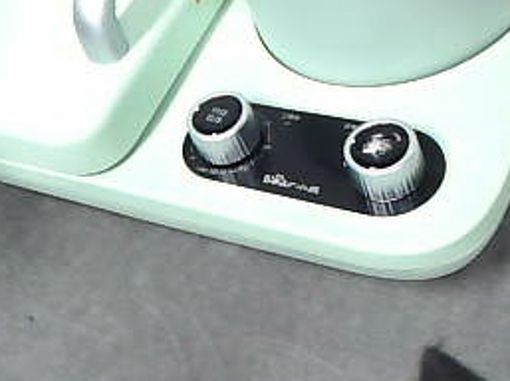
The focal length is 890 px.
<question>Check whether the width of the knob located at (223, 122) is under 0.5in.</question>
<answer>no</answer>
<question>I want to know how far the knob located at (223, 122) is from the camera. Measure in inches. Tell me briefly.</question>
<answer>About 17.2in.</answer>
